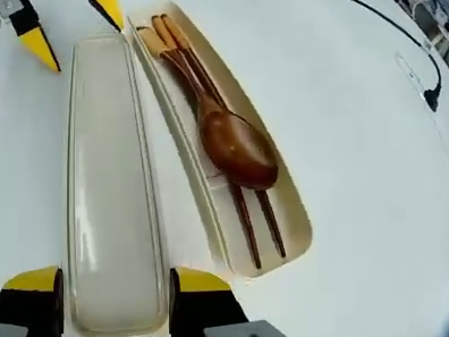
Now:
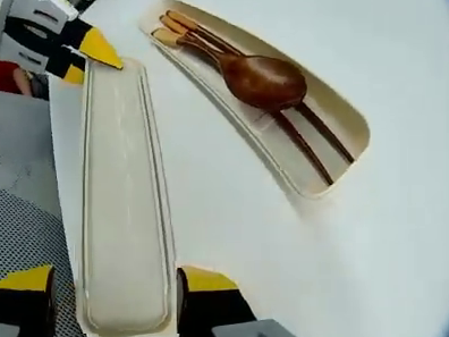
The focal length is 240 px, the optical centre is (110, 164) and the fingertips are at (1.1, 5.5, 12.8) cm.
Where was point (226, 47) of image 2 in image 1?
[210, 87]
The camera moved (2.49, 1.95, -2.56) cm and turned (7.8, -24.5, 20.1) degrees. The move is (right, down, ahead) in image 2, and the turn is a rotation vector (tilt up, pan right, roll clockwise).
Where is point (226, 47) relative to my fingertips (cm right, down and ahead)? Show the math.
Match in image 1: (210, 87)
Lens distortion: too large to triangulate
Estimated depth ≈ 15.2 cm
Right of the camera ≈ 8.8 cm
Down from the camera ≈ -8.9 cm
From the fingertips = (right, down, depth) - fingertips = (8.8, -8.9, 15.2) - (1.1, 5.5, 12.8) = (7.7, -14.4, 2.4) cm
Between the fingers? no
